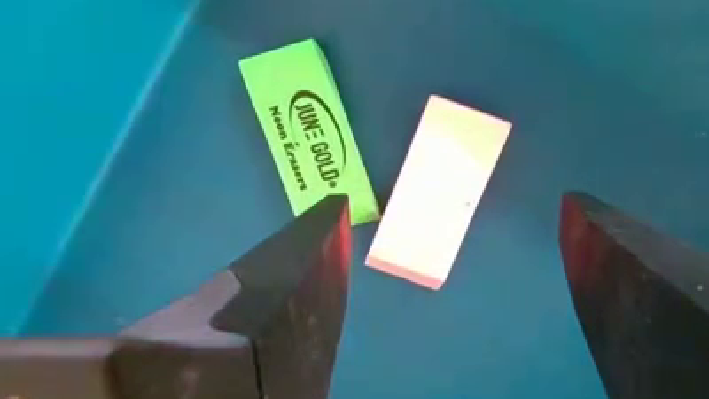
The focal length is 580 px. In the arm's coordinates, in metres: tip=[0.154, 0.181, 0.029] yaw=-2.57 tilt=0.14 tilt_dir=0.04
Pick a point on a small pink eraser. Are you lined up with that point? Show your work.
Small pink eraser: pixel (461, 135)
Where the gripper would land: (467, 156)
Offset right in the image ≈ -0.001 m
Offset up in the image ≈ 0.006 m
Image right, in the arm's axes = (cos(yaw), sin(yaw)) = (cos(-2.57), sin(-2.57)) = (-0.841, -0.541)
Image up, in the arm's axes = (-sin(yaw), cos(yaw)) = (0.541, -0.841)
Move = offset right · image right + offset up · image up = -0.001 · (-0.841, -0.541) + 0.006 · (0.541, -0.841) = (0.004, -0.005) m
Goal = tip + move = (0.154, 0.181) + (0.004, -0.005) = (0.158, 0.176) m
Length of the move = √(0.004² + (-0.005)²) = 0.006 m
Lined up (within 0.02 m)? 0.006 < 0.02, so yes
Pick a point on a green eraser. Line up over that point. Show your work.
Green eraser: pixel (288, 80)
Where the gripper would land: (467, 156)
Offset right in the image ≈ -0.043 m
Offset up in the image ≈ 0.020 m
Image right, in the arm's axes = (cos(yaw), sin(yaw)) = (cos(-2.57), sin(-2.57)) = (-0.841, -0.541)
Image up, in the arm's axes = (-sin(yaw), cos(yaw)) = (0.541, -0.841)
Move = offset right · image right + offset up · image up = -0.043 · (-0.841, -0.541) + 0.020 · (0.541, -0.841) = (0.047, 0.006) m
Goal = tip + move = (0.154, 0.181) + (0.047, 0.006) = (0.201, 0.187) m
Length of the move = √(0.047² + 0.006²) = 0.047 m
Lined up to begin with (within 0.02 m)? 0.047 ≥ 0.02, so no
